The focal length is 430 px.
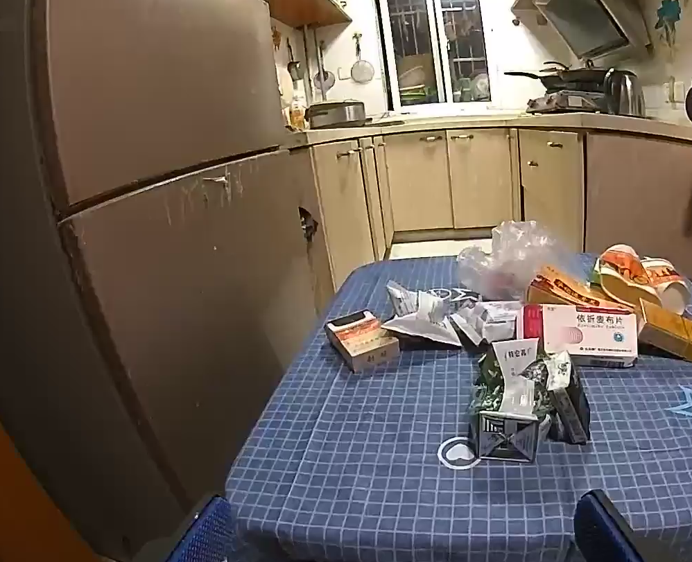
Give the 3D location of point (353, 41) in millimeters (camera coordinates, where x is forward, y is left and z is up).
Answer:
(2730, 5, 1745)

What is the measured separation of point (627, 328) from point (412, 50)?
9.971 feet

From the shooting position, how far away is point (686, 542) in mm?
179

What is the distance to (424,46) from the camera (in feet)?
9.154

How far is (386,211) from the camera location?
8.423 ft

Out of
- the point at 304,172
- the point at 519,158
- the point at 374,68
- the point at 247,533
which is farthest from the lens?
the point at 374,68

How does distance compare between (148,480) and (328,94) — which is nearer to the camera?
(148,480)

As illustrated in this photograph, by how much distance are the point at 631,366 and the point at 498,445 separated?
0.194m

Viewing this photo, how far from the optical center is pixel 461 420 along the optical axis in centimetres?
33.7

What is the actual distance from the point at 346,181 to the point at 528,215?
1.075 m

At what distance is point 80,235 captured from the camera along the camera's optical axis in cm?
37.5

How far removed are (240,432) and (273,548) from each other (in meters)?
0.381

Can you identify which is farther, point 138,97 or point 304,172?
point 304,172

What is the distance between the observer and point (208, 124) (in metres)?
0.583

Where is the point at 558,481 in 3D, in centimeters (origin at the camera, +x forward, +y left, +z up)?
(25.0, -15.1, -14.0)

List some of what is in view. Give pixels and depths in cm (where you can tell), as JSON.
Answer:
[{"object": "tall grey fridge", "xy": [145, 127], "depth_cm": 45.8}, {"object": "yellow box", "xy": [675, 332], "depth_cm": 34.3}, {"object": "clear plastic bag", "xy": [505, 253]}, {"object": "blue checked cloth", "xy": [390, 495], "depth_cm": 27.8}, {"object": "small carton", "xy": [361, 343], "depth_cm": 45.5}]

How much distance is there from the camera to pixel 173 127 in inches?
19.97

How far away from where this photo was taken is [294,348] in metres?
0.851
